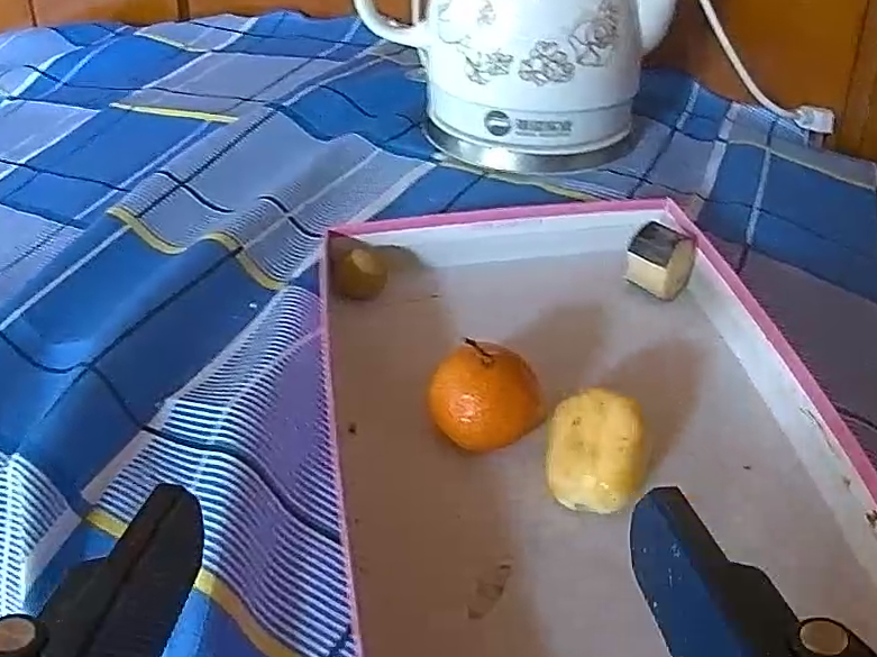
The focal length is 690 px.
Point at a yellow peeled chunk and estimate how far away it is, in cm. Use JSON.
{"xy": [596, 450], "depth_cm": 22.9}
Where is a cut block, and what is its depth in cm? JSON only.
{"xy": [660, 259], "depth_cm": 31.4}
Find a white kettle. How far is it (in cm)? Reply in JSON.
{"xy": [532, 29], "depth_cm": 38.9}
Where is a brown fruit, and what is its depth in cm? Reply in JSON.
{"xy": [358, 271], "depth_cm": 32.5}
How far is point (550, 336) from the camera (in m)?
0.313
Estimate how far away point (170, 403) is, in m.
0.287
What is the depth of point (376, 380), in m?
0.294
